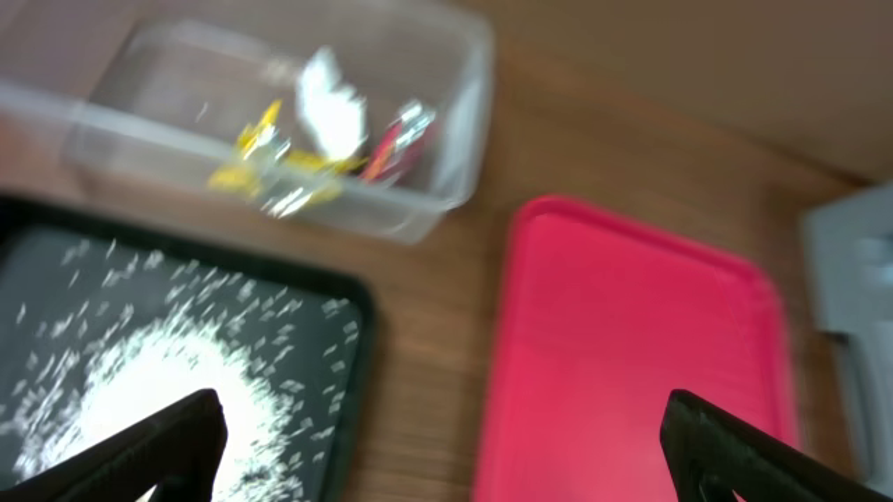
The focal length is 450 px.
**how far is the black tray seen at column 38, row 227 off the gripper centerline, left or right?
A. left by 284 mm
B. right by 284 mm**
A

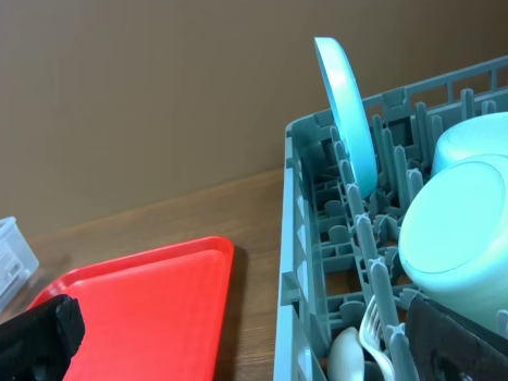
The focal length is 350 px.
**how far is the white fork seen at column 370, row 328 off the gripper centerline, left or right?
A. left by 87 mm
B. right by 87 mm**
B

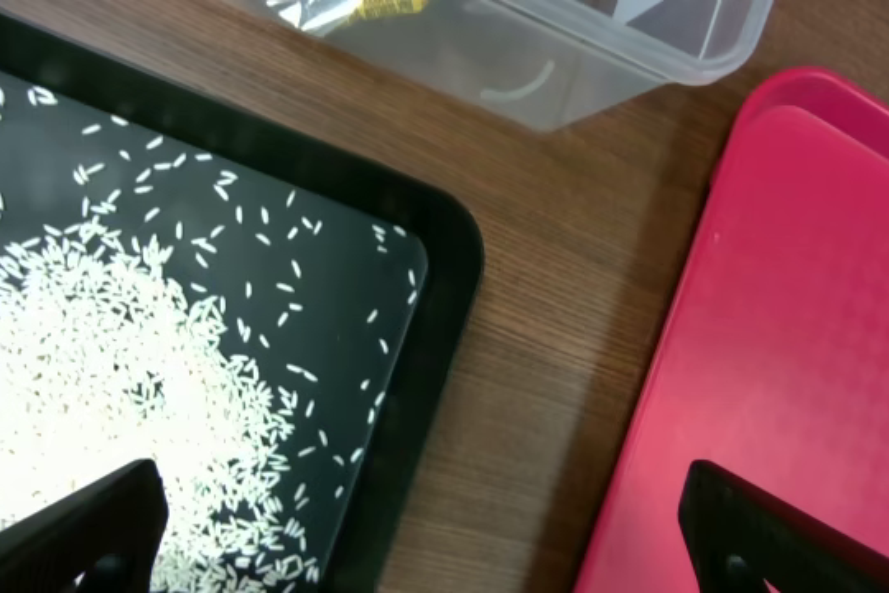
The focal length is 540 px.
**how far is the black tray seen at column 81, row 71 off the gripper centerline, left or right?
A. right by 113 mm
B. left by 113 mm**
B

